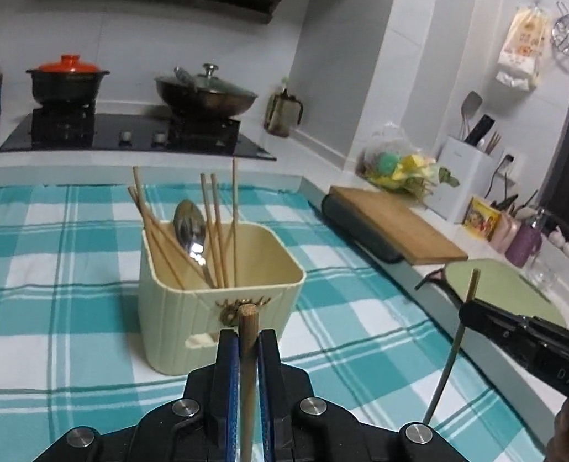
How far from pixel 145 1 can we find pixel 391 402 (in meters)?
1.319

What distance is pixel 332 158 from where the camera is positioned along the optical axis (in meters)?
1.144

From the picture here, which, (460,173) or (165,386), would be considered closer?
(165,386)

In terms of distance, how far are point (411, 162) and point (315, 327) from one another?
0.646m

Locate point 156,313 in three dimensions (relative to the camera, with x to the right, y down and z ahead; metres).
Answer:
(-0.121, 0.078, 0.300)

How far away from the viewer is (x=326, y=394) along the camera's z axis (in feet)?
1.227

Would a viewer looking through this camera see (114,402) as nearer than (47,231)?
Yes

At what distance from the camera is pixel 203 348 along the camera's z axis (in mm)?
332

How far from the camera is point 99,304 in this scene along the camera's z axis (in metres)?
0.388

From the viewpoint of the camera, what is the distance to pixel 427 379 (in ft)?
1.445

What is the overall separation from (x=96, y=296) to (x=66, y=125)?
608 millimetres

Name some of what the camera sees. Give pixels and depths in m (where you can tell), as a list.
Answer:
- red-lidded pot (68, 80): 0.688 m
- wooden chopstick (245, 401)
- wok (205, 95): 0.856 m
- metal spoon (190, 230): 0.375 m
- green mat (501, 288): 0.628 m
- cream utensil holder (219, 307): 0.308 m

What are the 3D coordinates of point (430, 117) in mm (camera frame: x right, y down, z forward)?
(486, -375, 1013)

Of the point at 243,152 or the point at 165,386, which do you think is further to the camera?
the point at 243,152

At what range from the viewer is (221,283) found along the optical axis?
1.287 feet

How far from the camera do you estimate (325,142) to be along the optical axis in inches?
46.55

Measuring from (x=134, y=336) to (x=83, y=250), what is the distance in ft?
0.645

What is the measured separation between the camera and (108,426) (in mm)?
254
